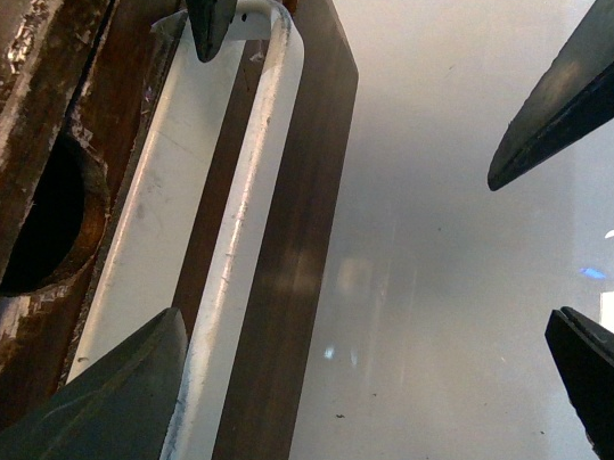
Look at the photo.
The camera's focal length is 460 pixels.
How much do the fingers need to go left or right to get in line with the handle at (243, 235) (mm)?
Left: 30 millimetres
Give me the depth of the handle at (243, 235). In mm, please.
119 millimetres
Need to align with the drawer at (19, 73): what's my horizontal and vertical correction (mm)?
Left: 75 millimetres, up: 47 millimetres
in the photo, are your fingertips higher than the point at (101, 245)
No
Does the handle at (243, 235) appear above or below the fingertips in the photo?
Above
